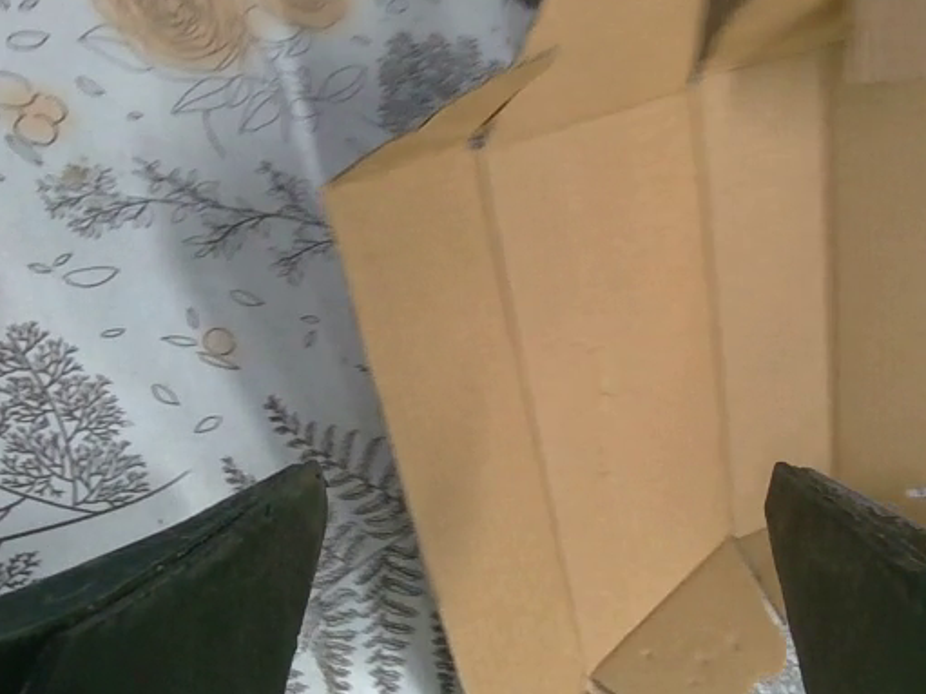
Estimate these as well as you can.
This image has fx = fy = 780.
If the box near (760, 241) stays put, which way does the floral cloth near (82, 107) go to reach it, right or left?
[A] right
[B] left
A
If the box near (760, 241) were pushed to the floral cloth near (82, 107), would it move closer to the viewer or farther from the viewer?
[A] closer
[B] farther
A
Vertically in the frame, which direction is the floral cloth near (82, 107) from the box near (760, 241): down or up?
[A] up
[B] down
A
